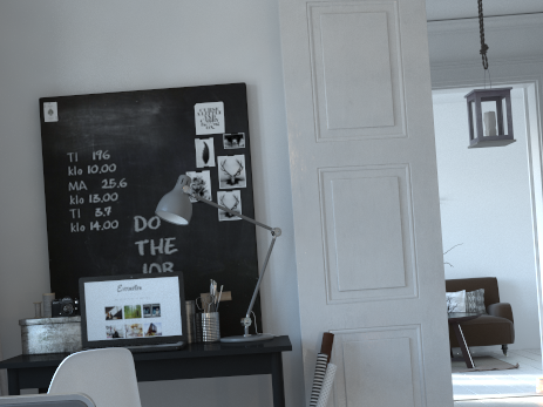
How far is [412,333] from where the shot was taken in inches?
183

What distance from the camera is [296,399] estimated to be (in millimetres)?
4708

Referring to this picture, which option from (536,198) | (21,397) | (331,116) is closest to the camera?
(21,397)

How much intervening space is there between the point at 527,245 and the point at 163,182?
7839mm

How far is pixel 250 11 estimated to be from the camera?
4825 millimetres

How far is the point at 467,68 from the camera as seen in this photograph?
783cm

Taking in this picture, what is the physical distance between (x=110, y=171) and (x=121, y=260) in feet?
1.34

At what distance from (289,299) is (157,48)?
1.30 m

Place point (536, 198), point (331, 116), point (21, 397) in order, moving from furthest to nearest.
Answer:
point (536, 198)
point (331, 116)
point (21, 397)

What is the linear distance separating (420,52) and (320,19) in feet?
1.55

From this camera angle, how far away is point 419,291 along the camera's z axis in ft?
15.3

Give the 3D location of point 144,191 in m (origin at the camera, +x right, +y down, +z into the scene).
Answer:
(-0.58, -0.05, 4.71)

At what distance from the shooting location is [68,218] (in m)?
4.70

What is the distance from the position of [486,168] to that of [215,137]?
7590 millimetres

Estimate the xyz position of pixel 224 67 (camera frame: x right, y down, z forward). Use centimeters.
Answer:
(-22, -62, 481)

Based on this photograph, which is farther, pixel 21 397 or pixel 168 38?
pixel 168 38

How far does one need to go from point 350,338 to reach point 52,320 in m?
1.30

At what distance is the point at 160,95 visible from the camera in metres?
4.74

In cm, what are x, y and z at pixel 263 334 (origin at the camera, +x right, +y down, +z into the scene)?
(-4, 57, 446)

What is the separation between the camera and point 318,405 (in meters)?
4.29

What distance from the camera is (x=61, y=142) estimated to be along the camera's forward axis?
4.72m
